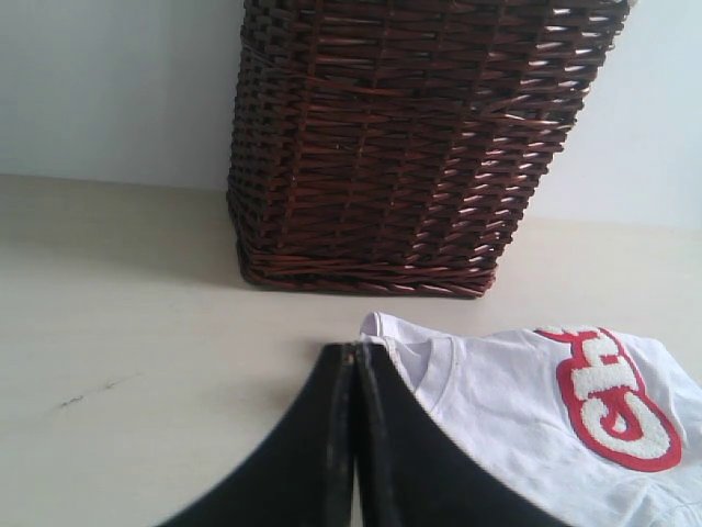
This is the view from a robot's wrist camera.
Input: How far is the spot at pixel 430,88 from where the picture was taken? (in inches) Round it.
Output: That's 17 in.
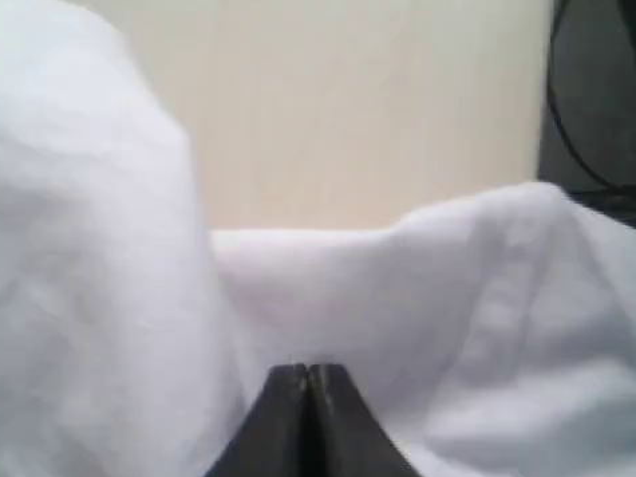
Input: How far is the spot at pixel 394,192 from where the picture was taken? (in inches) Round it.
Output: That's 6 in.
